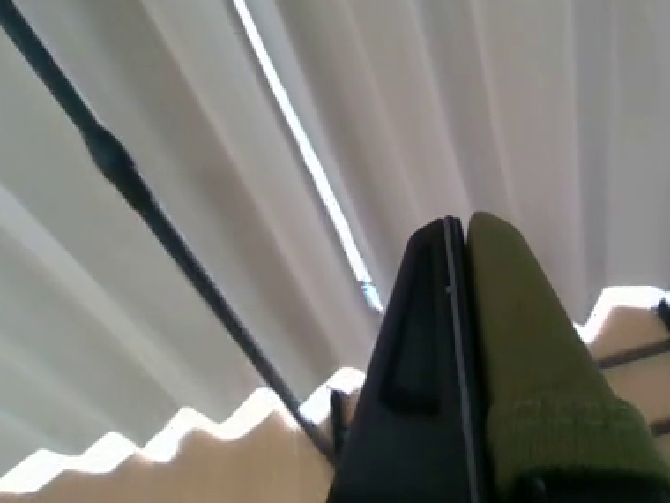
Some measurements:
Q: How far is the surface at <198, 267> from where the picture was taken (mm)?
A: approx. 706 mm
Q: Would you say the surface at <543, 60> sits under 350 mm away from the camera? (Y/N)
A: N
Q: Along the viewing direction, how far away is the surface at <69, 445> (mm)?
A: approx. 1330 mm
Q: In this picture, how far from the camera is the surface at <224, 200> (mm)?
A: approx. 900 mm
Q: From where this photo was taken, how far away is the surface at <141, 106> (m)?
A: approx. 0.760 m
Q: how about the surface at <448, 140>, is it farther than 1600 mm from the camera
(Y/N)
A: N
